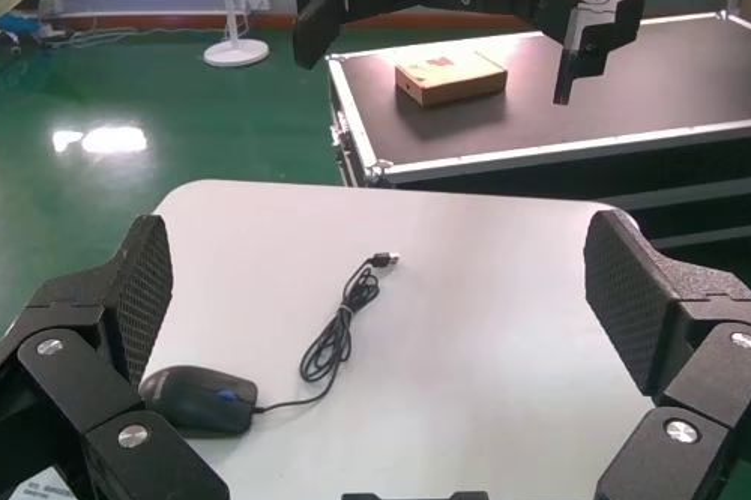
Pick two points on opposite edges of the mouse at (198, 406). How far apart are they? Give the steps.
Real span ≈ 5.7 cm
Edge pixels: (198, 367), (198, 436)
Span in the image = 436 − 367 = 69 px
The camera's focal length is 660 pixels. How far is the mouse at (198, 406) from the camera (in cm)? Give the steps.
Depth = focal length × real span ÷ span in the image = 660 × 5.7 ÷ 69 = 54.5 cm
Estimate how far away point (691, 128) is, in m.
1.439
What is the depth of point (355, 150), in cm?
151.5
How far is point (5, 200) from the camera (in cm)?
237.3
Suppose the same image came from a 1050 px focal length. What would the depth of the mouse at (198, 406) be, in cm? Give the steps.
Depth = focal length × real span ÷ span in the image = 1050 × 5.7 ÷ 69 = 86.7 cm
